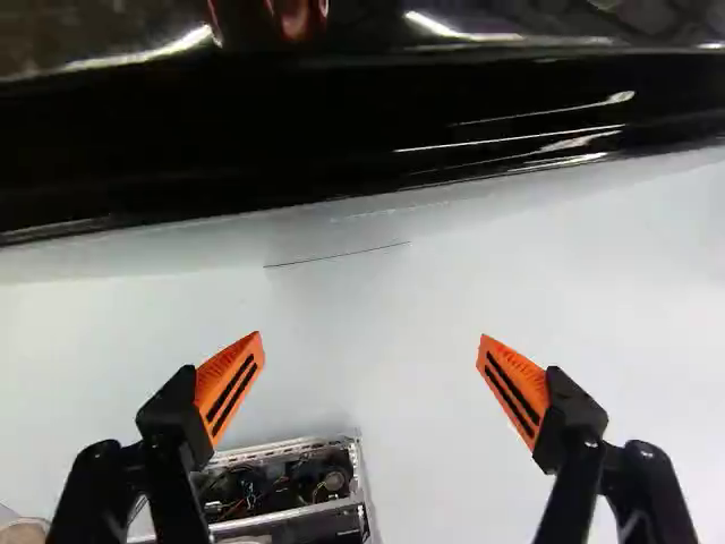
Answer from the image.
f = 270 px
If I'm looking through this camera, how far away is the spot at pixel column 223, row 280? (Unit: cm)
76.5 centimeters.
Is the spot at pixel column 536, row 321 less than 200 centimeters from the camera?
Yes
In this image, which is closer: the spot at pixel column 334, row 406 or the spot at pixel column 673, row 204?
I'd say the spot at pixel column 334, row 406.
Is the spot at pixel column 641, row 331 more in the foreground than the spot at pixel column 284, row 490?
No
